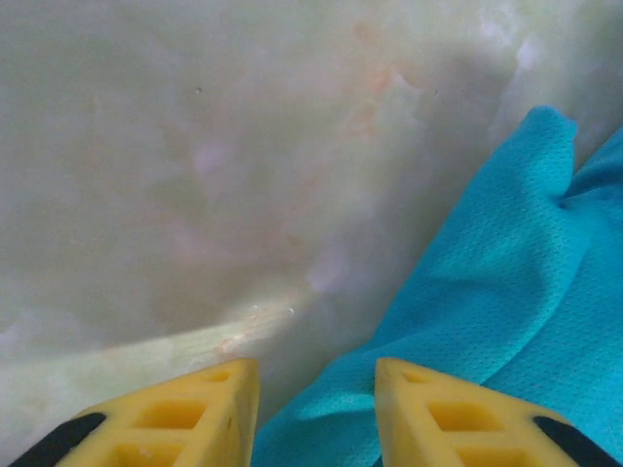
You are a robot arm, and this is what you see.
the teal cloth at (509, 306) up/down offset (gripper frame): Up by 0.012 m
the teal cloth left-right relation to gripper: Right
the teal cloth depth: 0.092 m
